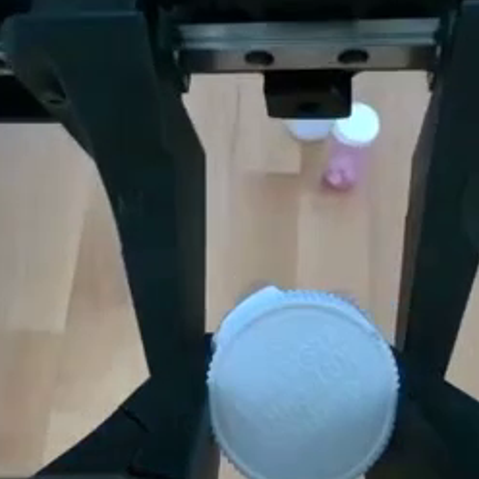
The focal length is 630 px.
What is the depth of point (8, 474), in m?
0.349
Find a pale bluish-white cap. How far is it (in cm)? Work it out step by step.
Pixel: (302, 379)
Endpoints: (209, 389), (396, 389)
Span in the image = 396 - 209 = 187 px
Physical span ≈ 2.5 cm
Distance from the camera = focal length × physical span / span in the image = 630 × 2.5 / 187 = 8.4 cm
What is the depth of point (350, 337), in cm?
8.6
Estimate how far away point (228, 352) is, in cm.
8.7
